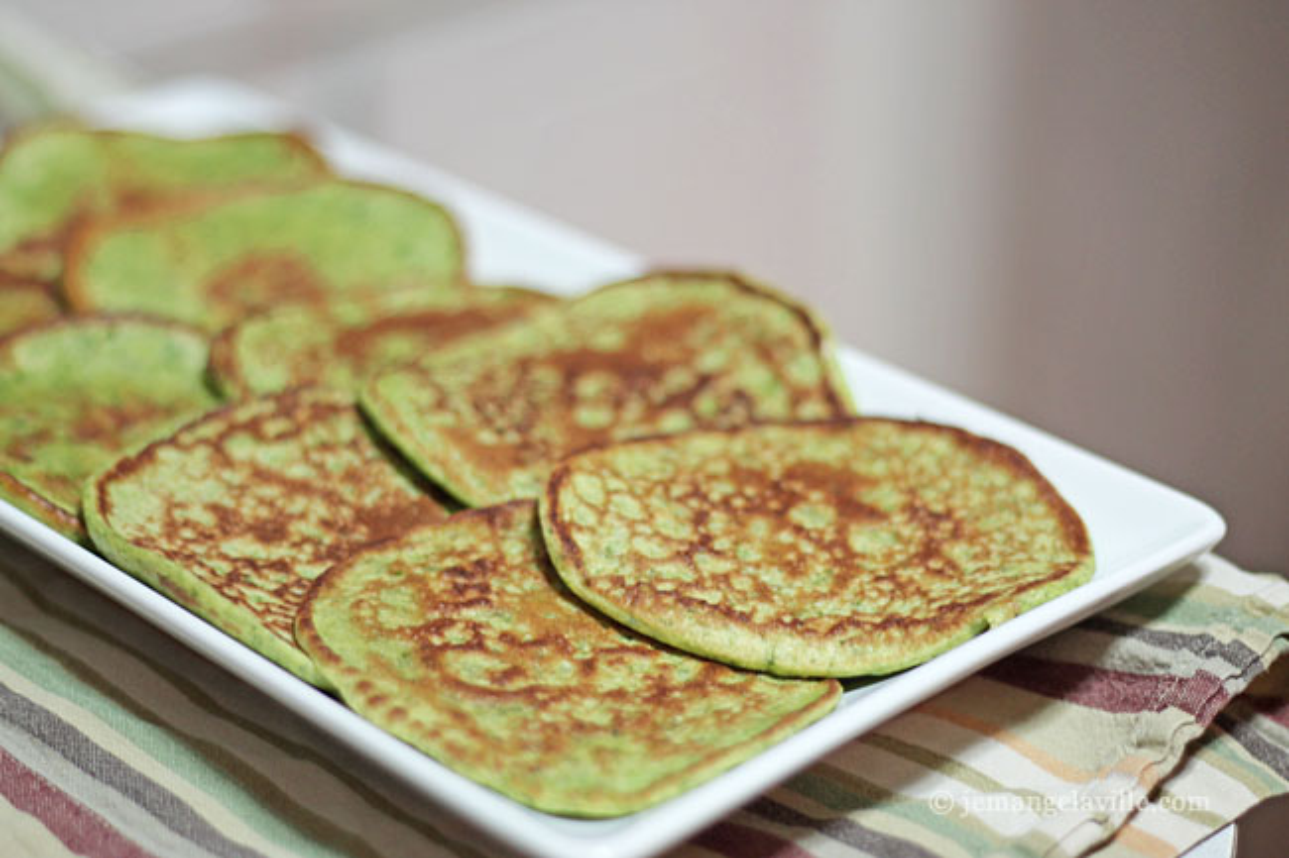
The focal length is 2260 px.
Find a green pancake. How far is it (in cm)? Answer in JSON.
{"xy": [812, 541], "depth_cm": 41.8}
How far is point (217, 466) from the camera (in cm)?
44.0
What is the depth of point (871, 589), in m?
0.405
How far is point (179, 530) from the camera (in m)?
0.418
